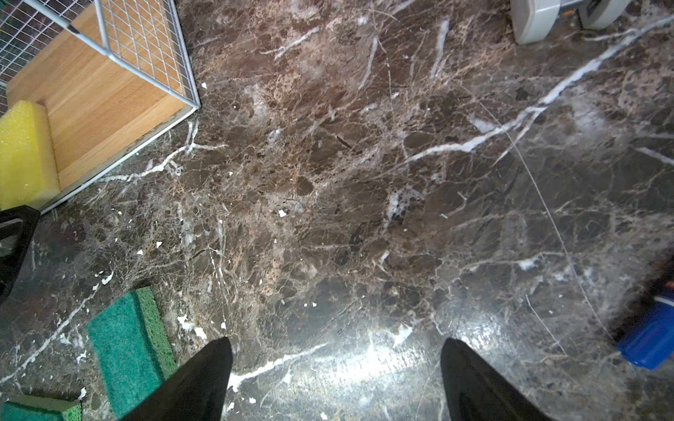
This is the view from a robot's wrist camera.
How far must I push the gripper forward so the fingertips line up with the green sponge at pixel <127, 334>, in inches? Use a full sentence. The forward offset of the green sponge at pixel <127, 334> from the gripper's fingertips along the gripper's pointing direction is 3.8 in.
Gripper needs to go left or right to reach the green sponge at pixel <127, 334>? Use a full sentence. The green sponge at pixel <127, 334> lies to the gripper's left.
